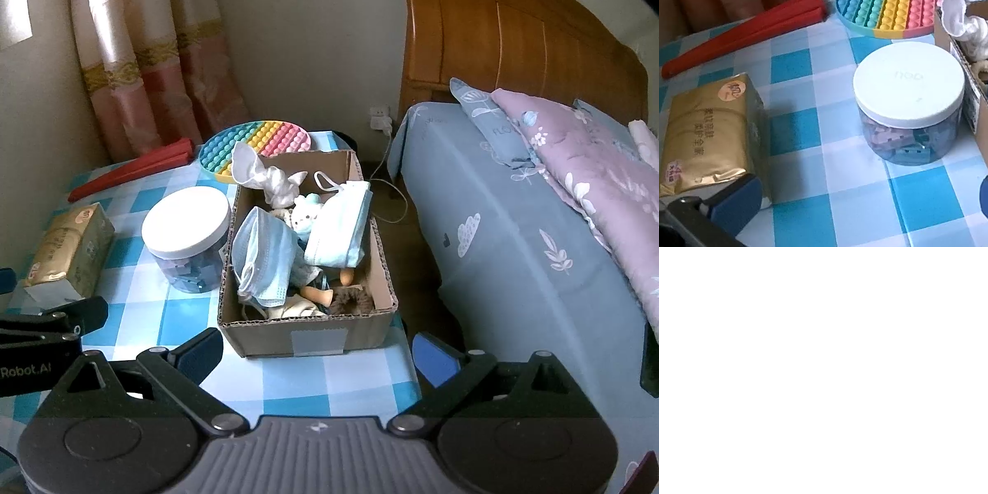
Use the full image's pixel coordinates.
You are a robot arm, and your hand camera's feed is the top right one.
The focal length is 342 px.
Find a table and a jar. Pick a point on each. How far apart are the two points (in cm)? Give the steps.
Table: pixel (920, 202), depth ≈ 27.0 cm
Jar: pixel (909, 105), depth ≈ 25.7 cm
Gap across the image ≈ 8.1 cm
Depth gap = 27.0 - 25.7 = 1.3 cm
Distance = √(gap across the image² + depth gap²) = √(8.1² + 1.3²) = 8.2 cm
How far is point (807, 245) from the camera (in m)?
0.252
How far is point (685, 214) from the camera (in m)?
0.076
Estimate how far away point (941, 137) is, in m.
0.281
